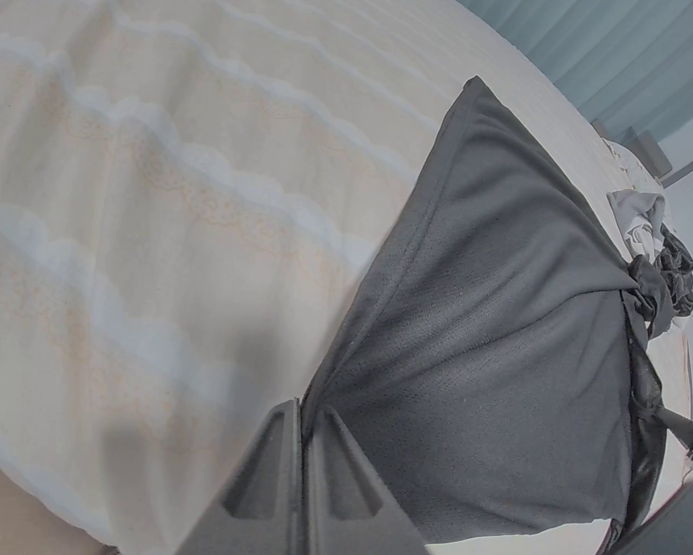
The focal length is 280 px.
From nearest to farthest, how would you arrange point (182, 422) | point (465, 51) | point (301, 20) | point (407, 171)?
1. point (182, 422)
2. point (407, 171)
3. point (301, 20)
4. point (465, 51)

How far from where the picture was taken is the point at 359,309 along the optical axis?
0.115 m

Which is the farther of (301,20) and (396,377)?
(301,20)

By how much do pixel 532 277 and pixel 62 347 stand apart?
24.0 cm

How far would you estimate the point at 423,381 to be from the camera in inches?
4.76

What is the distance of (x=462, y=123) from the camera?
0.214 m

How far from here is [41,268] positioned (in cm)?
6.5

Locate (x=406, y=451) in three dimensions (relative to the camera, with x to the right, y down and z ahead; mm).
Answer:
(27, 71, 109)

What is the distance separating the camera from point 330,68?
178 mm

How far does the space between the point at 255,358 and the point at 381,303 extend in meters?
0.055

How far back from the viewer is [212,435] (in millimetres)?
80

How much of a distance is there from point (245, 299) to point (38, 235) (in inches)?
3.35

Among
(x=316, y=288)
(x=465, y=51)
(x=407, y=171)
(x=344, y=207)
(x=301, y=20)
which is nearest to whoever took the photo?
(x=316, y=288)

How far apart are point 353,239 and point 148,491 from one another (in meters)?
0.128

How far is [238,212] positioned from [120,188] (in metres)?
0.049

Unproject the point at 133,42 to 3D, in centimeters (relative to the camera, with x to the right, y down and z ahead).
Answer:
(-12.2, -14.2, 10.7)

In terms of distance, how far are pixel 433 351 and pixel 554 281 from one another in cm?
13.1

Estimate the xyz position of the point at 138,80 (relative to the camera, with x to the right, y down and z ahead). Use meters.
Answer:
(-0.104, -0.102, 0.102)

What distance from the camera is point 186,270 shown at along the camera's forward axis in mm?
92

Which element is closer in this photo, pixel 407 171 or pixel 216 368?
pixel 216 368

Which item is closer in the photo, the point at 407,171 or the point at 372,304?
the point at 372,304

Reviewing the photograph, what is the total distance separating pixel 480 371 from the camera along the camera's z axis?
135mm

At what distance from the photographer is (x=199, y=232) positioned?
3.86 inches
